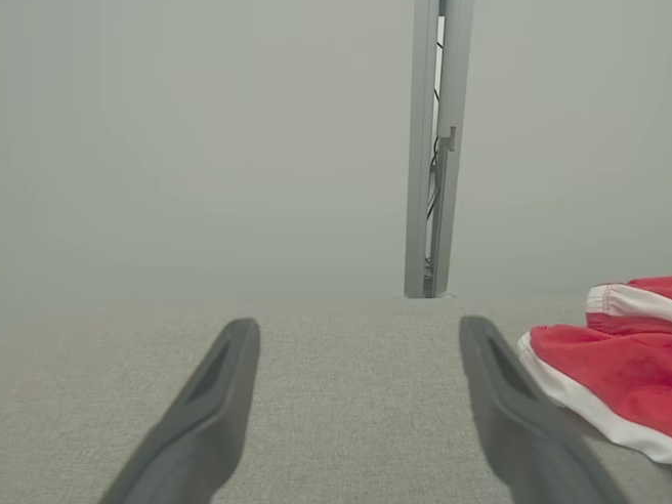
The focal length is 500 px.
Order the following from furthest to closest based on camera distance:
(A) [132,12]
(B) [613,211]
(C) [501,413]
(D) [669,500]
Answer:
1. (B) [613,211]
2. (A) [132,12]
3. (D) [669,500]
4. (C) [501,413]

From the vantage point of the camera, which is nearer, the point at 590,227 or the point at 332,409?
the point at 332,409

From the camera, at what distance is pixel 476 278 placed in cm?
82.8

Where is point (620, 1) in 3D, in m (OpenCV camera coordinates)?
(0.384, -0.340, 0.665)

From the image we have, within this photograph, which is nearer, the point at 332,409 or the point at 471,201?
the point at 332,409

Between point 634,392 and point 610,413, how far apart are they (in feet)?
0.067

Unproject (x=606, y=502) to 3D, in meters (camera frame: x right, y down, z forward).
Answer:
(0.034, 0.031, 0.060)

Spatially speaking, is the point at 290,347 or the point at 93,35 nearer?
the point at 290,347

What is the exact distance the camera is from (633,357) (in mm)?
296

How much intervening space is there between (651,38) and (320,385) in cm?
67.6

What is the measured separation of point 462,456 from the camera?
289 millimetres

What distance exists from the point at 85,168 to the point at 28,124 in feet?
0.304

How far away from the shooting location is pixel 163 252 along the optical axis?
0.802 m

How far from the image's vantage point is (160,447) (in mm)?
74

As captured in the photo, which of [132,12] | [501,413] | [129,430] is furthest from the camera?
[132,12]

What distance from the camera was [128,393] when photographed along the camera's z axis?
1.198 ft

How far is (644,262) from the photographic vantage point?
0.801m

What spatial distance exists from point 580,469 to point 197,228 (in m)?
0.764

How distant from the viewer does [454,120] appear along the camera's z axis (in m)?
0.733

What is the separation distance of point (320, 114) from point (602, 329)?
497mm

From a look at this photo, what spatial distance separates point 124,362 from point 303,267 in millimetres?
424

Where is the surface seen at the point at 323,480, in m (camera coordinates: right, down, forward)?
(-0.007, 0.127, 0.278)

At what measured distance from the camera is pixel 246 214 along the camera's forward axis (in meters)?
0.777
